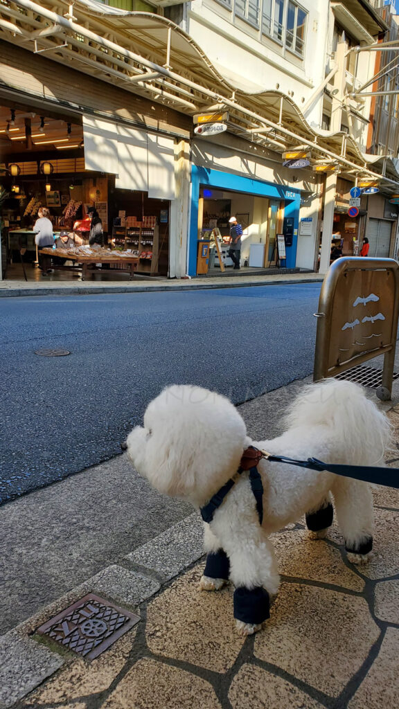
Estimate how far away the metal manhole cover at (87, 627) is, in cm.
178.0
